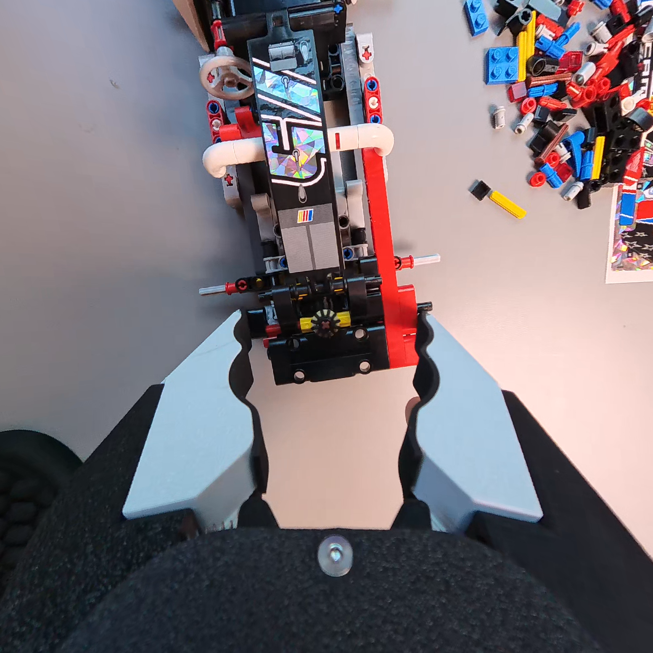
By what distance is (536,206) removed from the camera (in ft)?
0.599

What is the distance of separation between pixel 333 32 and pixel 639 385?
0.266m

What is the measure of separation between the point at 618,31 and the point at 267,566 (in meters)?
0.288

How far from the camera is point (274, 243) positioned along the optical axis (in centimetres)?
16.2

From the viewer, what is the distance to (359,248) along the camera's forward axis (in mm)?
160

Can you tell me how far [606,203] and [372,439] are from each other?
203 millimetres

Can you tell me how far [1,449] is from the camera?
18.9 centimetres

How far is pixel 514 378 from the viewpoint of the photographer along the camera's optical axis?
19.4 cm

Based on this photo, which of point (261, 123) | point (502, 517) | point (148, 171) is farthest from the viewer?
point (148, 171)

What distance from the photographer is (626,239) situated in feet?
0.601

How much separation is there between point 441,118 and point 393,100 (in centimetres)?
2.9

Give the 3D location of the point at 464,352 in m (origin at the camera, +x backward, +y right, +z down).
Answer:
(-0.102, 0.047, 0.009)

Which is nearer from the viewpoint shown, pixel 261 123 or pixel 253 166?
pixel 261 123

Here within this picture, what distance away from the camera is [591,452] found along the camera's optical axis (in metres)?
0.199

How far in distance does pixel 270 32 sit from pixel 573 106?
6.77 inches

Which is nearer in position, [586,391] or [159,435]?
[159,435]

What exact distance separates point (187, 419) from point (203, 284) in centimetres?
13.0

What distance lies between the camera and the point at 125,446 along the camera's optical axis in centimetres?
7.2

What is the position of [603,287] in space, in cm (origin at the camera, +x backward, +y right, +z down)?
(-18.7, 17.3, -2.4)

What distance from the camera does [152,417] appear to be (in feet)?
0.260

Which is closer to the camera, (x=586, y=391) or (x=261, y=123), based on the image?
(x=261, y=123)

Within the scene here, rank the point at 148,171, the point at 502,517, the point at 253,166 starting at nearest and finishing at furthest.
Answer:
the point at 502,517, the point at 253,166, the point at 148,171

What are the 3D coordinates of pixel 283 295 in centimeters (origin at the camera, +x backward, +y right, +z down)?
(-13.6, -1.8, -1.3)
